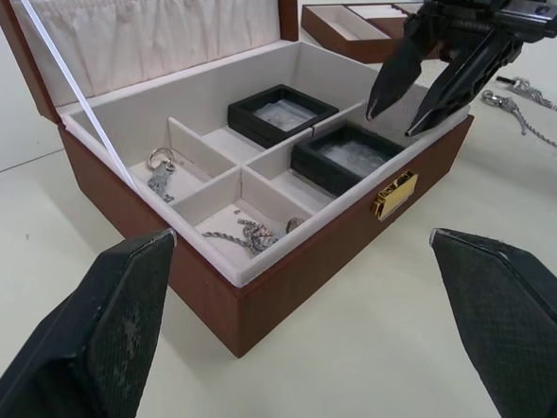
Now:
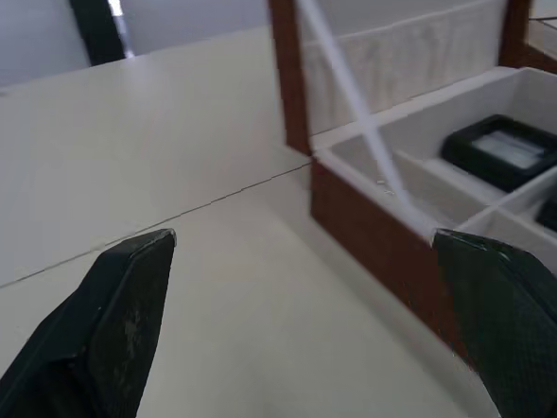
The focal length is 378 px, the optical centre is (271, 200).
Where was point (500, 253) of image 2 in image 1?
on the gripper
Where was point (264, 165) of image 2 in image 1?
[41, 141]
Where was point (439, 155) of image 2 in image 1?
[226, 124]
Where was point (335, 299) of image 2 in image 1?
[79, 268]
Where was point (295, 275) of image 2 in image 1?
[42, 249]
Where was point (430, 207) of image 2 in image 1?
[200, 171]
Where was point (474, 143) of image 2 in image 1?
[258, 111]
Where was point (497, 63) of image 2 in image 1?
[280, 37]
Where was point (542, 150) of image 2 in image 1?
[313, 116]
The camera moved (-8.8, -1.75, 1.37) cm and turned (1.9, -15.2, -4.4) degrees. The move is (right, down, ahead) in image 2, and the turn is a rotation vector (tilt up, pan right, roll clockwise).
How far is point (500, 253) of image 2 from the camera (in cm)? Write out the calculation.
In image 1: it moves with the camera, so can't triangulate
Depth by eye ≈ 7.4 cm
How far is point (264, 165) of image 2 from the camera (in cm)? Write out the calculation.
In image 1: (41, 141)
Lens distortion: small
Corrected for the turn = (41, 141) rotated by (-1.9, 15.2, 4.4) degrees = (166, 148)
Parallax in x = 166 − 264 = -98 px
Pixels from centre = 166 − 271 = -105 px
Depth = (focal length × move right − pixels from centre × move ahead) ÷ parallax = (378 × (-8.8) − (-105) × 1.37) ÷ (-98) = (-3326.4 − (-143.85)) ÷ (-98) = -3182.55 ÷ (-98) = 32.5 cm
